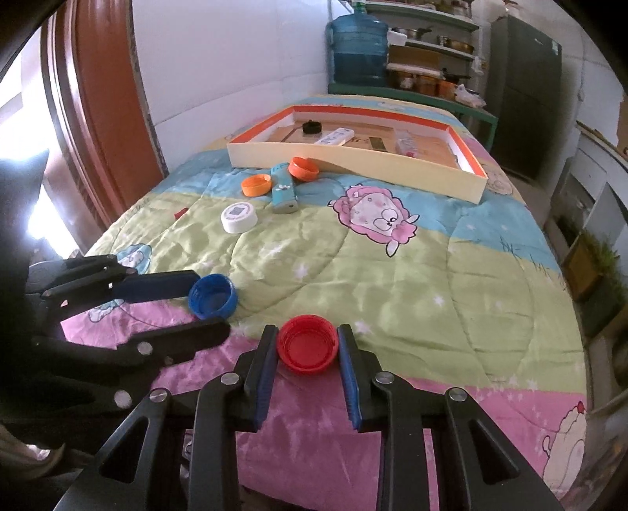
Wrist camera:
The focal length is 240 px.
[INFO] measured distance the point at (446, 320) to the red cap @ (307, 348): 86 mm.
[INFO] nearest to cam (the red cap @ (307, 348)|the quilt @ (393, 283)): The red cap.
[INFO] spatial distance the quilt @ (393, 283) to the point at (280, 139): 282 mm.
